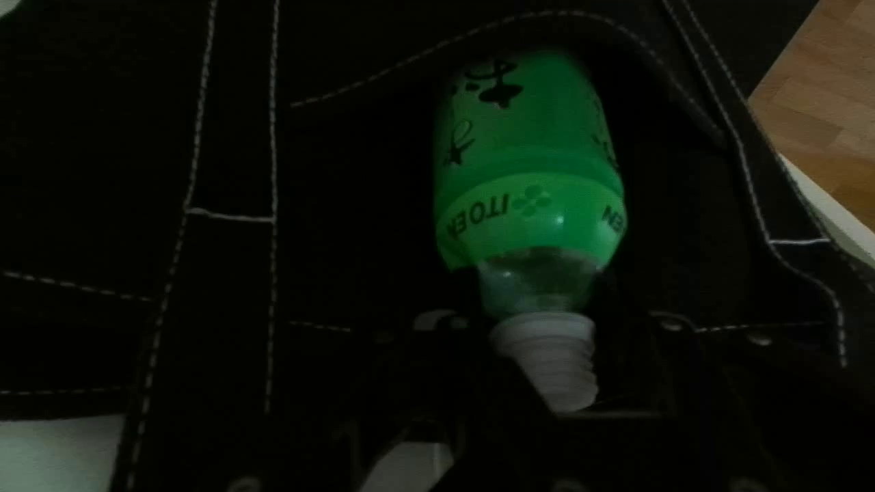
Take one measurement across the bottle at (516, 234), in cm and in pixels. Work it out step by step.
True size ≈ 5.9 cm
Opposite edges: (438, 243), (625, 222)
Apparent size = sqrt((625 - 438)^2 + (243 - 222)^2) = 188 px
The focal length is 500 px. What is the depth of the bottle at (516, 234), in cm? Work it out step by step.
Depth = focal length * true size / apparent size = 500 * 5.9 / 188 = 15.7 cm
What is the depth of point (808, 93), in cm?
100.7
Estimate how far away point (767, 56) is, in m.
0.503
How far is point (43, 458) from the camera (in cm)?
17.6
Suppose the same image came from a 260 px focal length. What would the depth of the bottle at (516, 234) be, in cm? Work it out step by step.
Depth = focal length * true size / apparent size = 260 * 5.9 / 188 = 8.2 cm
